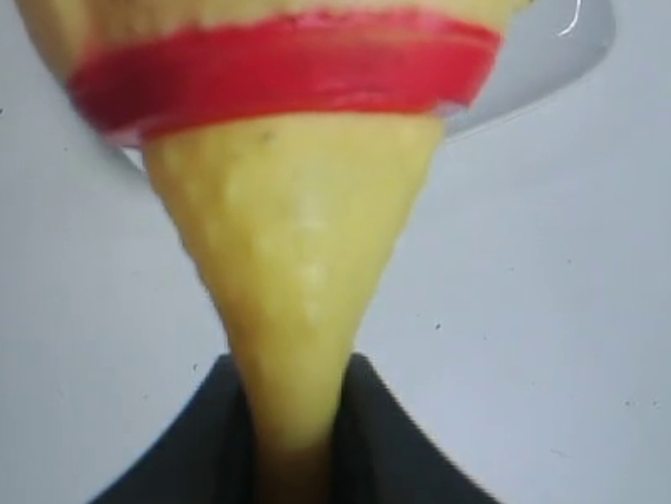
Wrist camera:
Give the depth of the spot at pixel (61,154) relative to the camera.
Around 32.3 centimeters.
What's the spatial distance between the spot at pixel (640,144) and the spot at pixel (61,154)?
Around 25.9 centimeters.
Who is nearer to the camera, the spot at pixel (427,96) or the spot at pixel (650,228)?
The spot at pixel (427,96).
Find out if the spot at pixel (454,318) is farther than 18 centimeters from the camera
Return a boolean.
True
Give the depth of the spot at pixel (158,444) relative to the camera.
Around 8.8 centimeters.
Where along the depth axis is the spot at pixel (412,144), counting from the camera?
Around 10.1 centimeters.
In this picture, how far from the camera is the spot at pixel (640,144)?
Around 39.2 centimeters.
